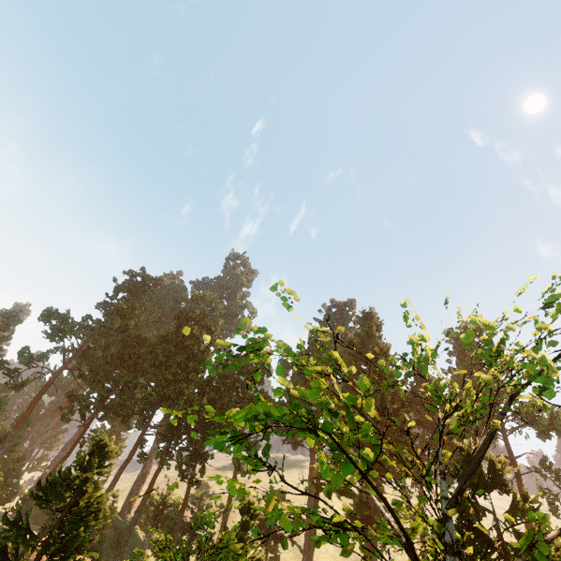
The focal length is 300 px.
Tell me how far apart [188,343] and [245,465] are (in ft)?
119

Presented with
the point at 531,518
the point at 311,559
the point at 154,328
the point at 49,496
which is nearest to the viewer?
the point at 531,518

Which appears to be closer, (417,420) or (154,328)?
(417,420)

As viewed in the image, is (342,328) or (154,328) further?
(154,328)

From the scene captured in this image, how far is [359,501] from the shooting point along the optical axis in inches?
1073

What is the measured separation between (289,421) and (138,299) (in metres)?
48.1

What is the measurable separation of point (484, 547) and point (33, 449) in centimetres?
6649

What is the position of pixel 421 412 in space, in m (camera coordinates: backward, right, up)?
(-34.90, 16.32, -15.43)

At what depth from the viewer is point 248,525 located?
1951 cm

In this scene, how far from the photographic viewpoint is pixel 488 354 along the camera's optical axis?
500cm

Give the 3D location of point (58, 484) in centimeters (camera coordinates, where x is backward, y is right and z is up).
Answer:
(-1451, -1084, -1002)

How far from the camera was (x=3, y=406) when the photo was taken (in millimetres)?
39273

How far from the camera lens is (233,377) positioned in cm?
4459

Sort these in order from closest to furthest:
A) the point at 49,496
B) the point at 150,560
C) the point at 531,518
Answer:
the point at 531,518, the point at 49,496, the point at 150,560

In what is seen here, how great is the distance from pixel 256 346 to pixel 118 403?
38784mm

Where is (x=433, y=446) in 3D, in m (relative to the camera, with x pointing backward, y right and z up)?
(-30.84, 15.55, -17.06)

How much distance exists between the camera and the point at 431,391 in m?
6.33

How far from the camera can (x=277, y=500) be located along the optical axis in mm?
33327

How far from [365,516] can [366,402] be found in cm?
2977

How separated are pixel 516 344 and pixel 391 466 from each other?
31371mm

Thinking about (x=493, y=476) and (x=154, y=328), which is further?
(x=154, y=328)

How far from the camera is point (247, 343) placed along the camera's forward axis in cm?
4947

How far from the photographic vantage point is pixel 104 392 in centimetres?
3881
